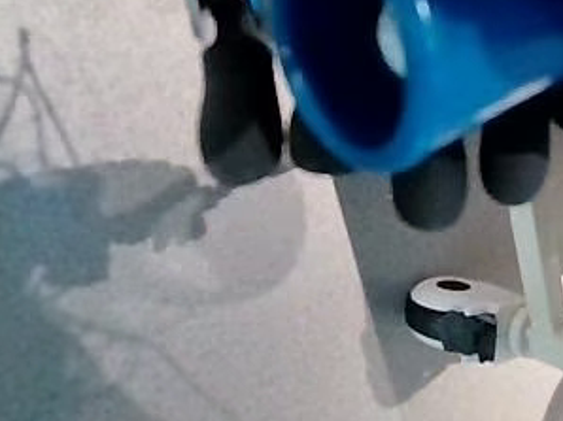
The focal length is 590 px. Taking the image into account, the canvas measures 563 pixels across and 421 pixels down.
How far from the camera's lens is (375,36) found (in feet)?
0.312

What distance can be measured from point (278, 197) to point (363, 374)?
0.245 metres

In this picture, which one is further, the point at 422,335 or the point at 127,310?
the point at 422,335

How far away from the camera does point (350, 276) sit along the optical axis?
673mm

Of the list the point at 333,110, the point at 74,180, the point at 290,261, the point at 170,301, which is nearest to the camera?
the point at 333,110

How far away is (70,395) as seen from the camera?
55.8 centimetres

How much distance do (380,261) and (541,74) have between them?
62.2 centimetres

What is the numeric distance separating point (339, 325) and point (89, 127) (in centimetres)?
32.7

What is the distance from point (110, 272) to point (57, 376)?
9.7 centimetres

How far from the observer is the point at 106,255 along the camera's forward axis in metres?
0.558

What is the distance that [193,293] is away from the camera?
0.595 metres

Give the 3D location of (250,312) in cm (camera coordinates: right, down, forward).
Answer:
(-3.2, 10.6, 62.5)

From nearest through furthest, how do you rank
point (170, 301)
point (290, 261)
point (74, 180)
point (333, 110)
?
point (333, 110)
point (74, 180)
point (170, 301)
point (290, 261)

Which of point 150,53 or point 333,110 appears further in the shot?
point 150,53

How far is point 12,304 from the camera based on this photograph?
53.0 cm

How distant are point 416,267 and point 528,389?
1.062 feet

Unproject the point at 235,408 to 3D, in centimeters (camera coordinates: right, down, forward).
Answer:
(-4.7, 20.7, 62.9)

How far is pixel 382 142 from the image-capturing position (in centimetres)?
9.8

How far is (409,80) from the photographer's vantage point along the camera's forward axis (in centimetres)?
7.2

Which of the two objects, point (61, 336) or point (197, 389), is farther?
point (197, 389)

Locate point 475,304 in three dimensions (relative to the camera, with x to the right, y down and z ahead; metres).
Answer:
(0.212, 0.105, 0.625)

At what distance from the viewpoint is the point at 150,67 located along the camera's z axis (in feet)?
1.819

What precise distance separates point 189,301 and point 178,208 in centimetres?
9.1
